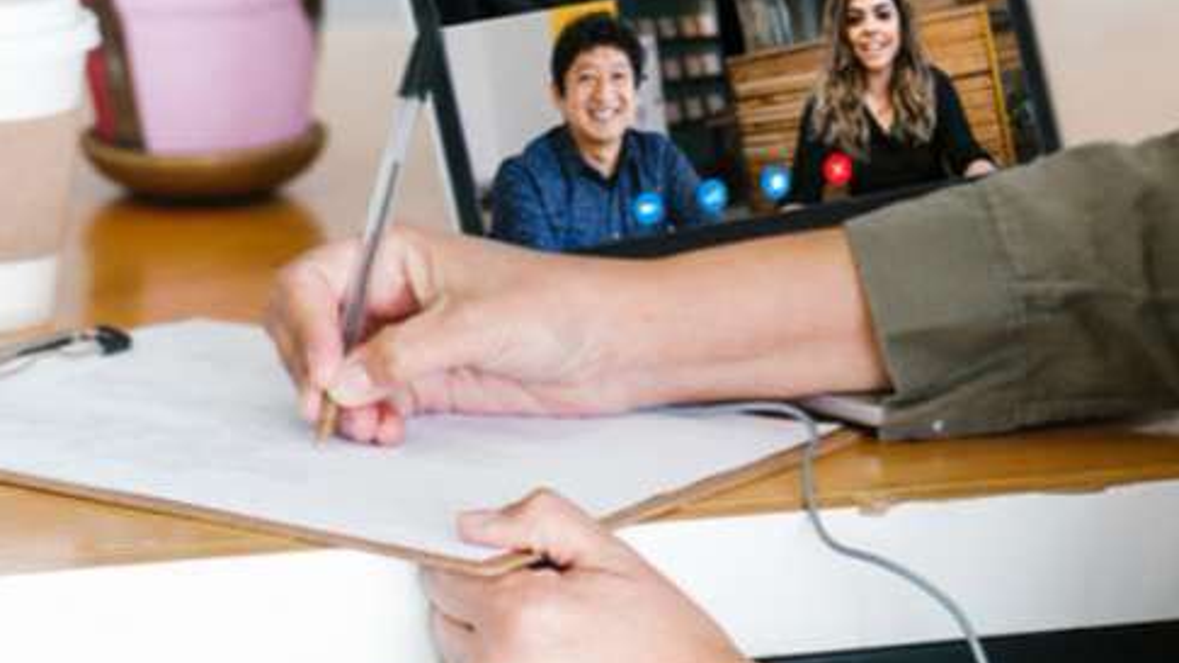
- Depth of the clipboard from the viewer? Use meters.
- Approximately 1.61 m
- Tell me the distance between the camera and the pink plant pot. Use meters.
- Approximately 1.85 m
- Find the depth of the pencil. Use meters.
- Approximately 1.63 m
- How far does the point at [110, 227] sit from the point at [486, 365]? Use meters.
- Approximately 0.25 m
